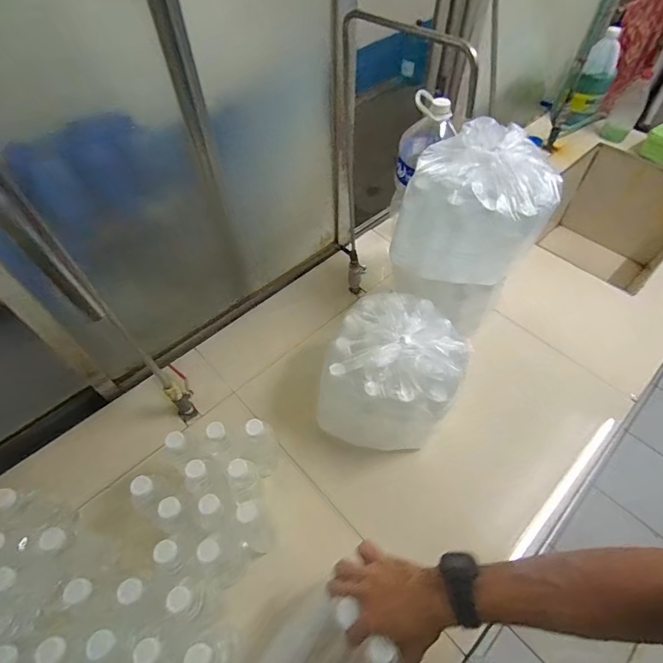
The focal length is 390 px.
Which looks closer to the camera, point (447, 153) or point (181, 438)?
point (181, 438)

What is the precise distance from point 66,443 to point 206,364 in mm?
301

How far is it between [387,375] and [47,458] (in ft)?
1.986

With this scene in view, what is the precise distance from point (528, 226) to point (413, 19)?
71.9 cm

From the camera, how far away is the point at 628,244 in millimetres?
1740

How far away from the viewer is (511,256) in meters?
0.702

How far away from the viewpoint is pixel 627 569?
37.2cm

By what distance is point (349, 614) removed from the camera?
0.477 m

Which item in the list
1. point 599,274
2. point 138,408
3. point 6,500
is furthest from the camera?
point 599,274

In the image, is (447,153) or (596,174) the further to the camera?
(596,174)

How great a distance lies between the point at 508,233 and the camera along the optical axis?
65.5 cm

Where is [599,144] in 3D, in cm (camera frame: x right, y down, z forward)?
(108.6, -75.7, 159.1)

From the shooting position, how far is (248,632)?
59.4cm

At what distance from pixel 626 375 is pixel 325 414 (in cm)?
113.1

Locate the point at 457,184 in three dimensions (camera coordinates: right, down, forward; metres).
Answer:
(0.210, -0.246, 0.656)

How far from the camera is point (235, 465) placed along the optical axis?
0.583m

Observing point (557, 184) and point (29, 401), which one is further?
point (29, 401)

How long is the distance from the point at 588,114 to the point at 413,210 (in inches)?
55.78

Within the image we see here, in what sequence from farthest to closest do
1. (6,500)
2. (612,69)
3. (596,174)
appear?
(596,174) > (612,69) > (6,500)

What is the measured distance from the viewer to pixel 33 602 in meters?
0.577

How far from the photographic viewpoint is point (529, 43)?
4.951ft

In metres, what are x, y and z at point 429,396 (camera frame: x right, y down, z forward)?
(0.157, 0.105, 0.632)

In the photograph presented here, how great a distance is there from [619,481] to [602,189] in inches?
47.75
